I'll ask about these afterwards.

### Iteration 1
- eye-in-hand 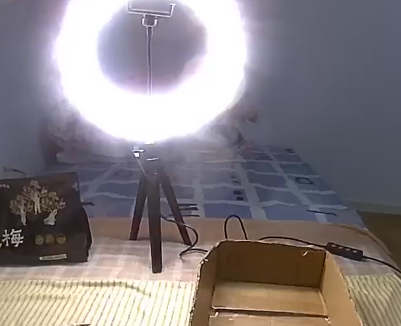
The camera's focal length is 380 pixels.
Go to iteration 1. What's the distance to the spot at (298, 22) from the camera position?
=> approximately 173 centimeters

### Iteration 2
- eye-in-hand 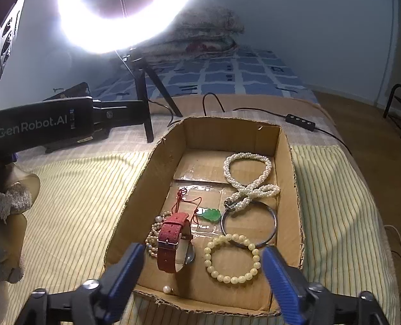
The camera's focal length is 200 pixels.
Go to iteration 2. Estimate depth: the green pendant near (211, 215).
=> approximately 24 centimeters
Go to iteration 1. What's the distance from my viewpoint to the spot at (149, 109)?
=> approximately 57 centimeters
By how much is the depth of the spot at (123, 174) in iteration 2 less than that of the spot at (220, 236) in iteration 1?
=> 37 centimeters
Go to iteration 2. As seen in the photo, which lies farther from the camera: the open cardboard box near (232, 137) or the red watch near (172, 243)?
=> the open cardboard box
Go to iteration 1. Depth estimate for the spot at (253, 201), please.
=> approximately 97 centimeters
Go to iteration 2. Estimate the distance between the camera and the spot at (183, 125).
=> approximately 32 centimeters
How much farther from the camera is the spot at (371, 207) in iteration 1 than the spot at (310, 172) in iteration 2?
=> 165 centimeters
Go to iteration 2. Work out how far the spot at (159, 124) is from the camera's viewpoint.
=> approximately 45 centimeters
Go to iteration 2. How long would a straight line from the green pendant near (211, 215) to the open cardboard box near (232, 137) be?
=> approximately 14 centimeters
